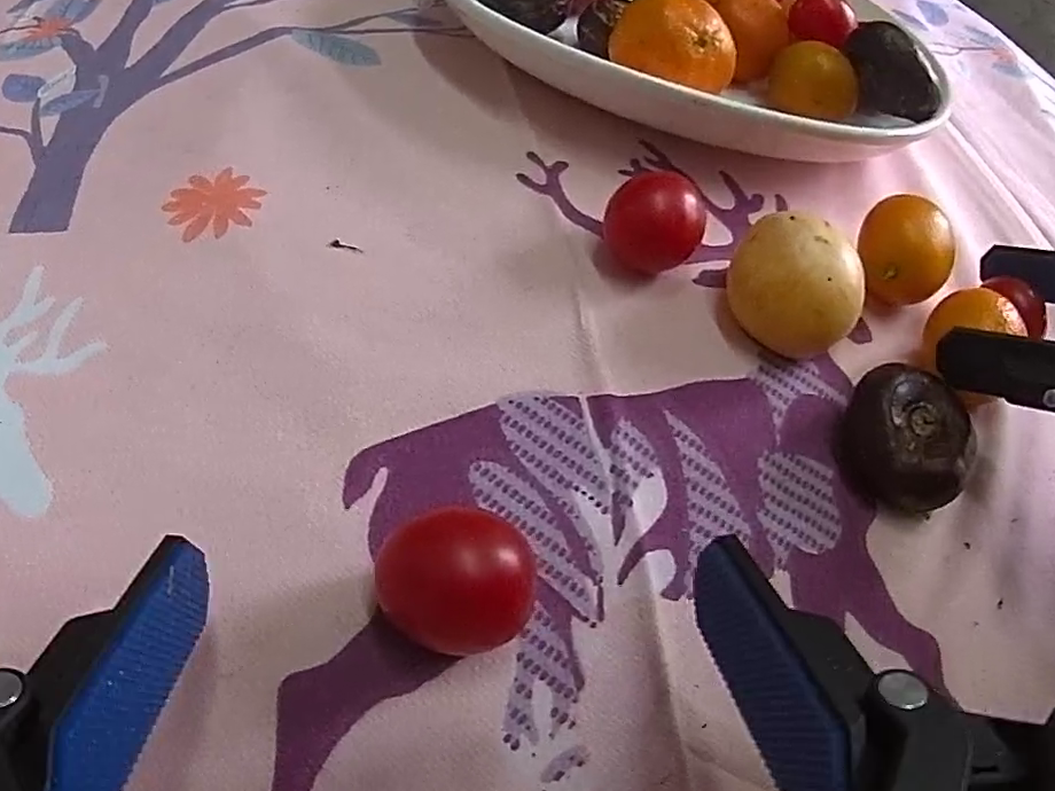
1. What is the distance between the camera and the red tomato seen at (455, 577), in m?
Roughly 0.12 metres from the viewpoint.
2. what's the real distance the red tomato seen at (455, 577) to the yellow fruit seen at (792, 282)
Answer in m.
Close to 0.12 metres.
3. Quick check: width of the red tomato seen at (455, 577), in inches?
roughly 1 inch
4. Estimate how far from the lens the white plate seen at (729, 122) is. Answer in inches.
About 8 inches from the camera.
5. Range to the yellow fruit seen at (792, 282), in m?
0.17 metres from the camera.
